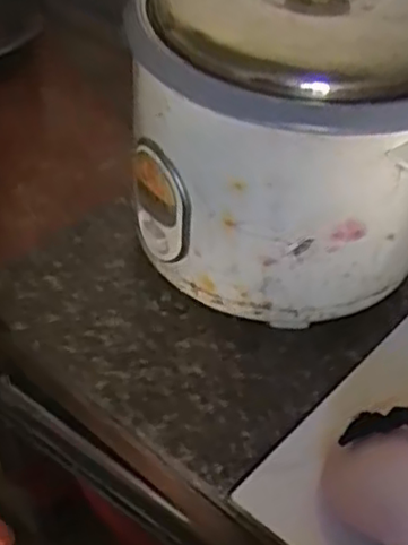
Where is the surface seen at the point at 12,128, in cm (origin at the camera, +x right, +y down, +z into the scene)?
(-29.3, -21.8, 119.3)

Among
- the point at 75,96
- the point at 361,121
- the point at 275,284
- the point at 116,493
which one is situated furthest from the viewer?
the point at 75,96

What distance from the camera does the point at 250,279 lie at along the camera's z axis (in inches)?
26.04

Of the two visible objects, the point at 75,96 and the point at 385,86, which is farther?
the point at 75,96

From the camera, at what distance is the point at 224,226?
64.7 centimetres

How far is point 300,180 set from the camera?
1.899 ft

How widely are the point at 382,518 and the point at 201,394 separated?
0.20m

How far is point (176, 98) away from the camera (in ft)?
1.94

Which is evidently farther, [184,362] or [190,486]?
[184,362]

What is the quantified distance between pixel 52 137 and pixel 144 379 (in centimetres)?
33.1

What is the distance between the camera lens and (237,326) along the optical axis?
0.71 m

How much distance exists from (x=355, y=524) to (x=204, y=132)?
0.31 m

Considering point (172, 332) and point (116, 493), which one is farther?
point (116, 493)

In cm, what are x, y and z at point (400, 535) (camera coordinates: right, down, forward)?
(14.0, 18.7, 52.2)

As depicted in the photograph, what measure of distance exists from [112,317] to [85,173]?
24.6cm

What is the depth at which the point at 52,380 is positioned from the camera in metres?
0.70

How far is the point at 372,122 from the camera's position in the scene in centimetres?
56.3

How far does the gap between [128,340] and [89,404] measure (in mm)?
73

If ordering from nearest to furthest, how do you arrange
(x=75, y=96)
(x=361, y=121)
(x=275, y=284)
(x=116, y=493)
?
(x=361, y=121) → (x=275, y=284) → (x=116, y=493) → (x=75, y=96)

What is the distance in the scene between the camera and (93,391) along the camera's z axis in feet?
2.12

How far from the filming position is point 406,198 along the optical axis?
620 mm

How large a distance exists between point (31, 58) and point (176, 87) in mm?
493

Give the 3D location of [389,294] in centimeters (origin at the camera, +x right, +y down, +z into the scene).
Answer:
(17.6, 2.2, 72.6)
